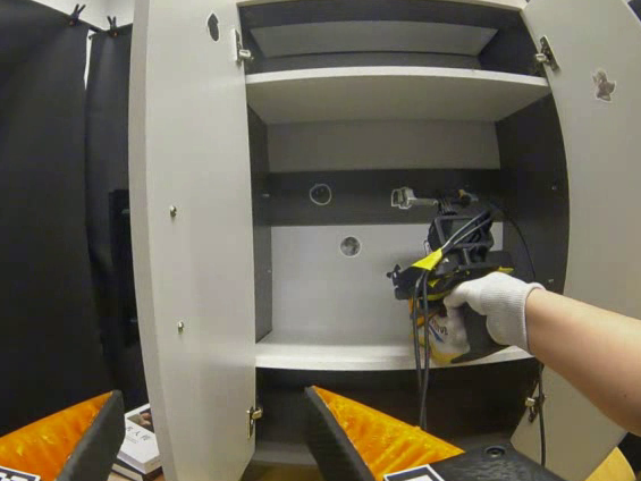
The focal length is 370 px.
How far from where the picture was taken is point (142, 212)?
0.208 m

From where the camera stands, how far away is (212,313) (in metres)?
0.314

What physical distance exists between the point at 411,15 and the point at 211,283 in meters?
0.579

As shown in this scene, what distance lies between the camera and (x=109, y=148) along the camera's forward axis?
829mm

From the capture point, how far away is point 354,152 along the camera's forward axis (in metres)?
0.672

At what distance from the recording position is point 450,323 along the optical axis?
0.387 meters

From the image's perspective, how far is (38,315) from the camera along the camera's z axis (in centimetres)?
62.8

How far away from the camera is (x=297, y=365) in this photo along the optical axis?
0.454 metres

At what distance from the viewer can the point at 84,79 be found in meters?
0.788

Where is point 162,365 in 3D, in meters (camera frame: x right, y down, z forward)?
(-0.105, 0.101, 0.220)

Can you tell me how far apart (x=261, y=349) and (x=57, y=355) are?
58.2 centimetres

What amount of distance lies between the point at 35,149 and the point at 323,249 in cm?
71.1

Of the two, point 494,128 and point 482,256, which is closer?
point 482,256

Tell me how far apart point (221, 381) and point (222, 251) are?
15.4 centimetres

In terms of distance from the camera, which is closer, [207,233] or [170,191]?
[170,191]

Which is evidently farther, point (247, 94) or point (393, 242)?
point (393, 242)

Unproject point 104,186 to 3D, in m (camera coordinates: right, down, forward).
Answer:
(-0.564, -0.167, 0.830)

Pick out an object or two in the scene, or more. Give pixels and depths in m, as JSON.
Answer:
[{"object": "shoe cabinet", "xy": [397, 93], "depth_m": 0.518}]
